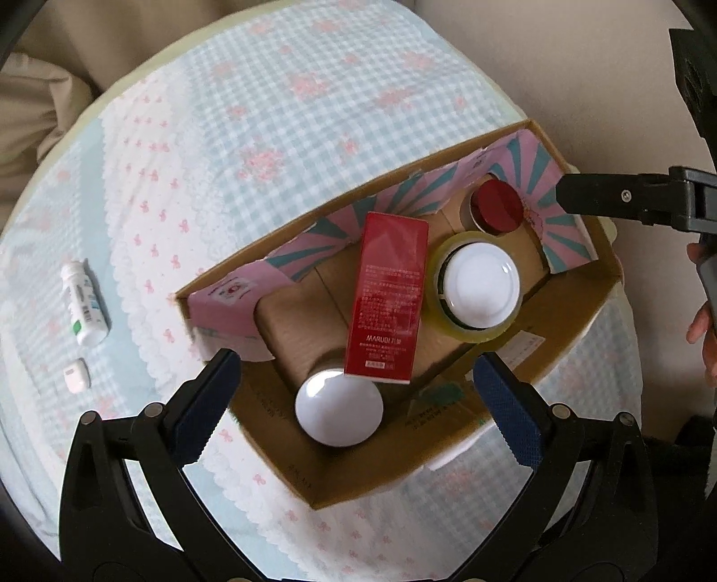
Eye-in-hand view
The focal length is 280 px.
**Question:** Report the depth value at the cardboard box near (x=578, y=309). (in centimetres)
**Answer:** Its depth is about 16.7 cm.

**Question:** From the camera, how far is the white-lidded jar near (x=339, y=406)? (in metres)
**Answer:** I'd estimate 0.184 m.

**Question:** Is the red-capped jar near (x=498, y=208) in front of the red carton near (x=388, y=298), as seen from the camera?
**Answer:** No

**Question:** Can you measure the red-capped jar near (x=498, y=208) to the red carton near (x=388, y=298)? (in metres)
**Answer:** Somewhere around 0.139 m.

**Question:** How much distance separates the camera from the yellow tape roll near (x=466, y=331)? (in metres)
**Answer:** The camera is 0.199 m from the yellow tape roll near (x=466, y=331).

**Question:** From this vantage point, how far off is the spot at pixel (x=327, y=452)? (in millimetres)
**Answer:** The depth is 191 mm.

